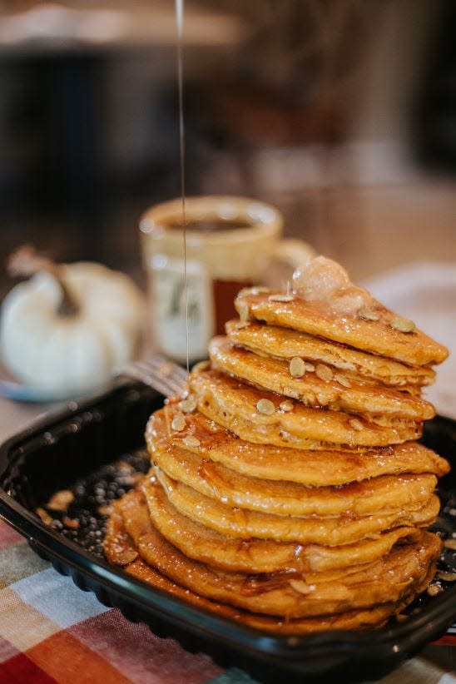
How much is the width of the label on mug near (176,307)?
My estimate is 3.6 centimeters.
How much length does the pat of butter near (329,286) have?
Approximately 3.5 centimeters.
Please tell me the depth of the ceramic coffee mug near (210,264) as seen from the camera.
It's about 66.6 centimeters away.
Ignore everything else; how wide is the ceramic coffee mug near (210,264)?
I'd put it at 7.4 centimeters.
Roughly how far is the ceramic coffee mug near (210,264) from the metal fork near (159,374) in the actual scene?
About 10.1 centimeters apart.
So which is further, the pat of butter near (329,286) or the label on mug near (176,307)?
The label on mug sits farther back.
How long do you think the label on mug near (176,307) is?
About 6.2 centimeters, I think.
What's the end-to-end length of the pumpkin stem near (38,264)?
I'd put the pumpkin stem near (38,264) at 5.0 centimeters.
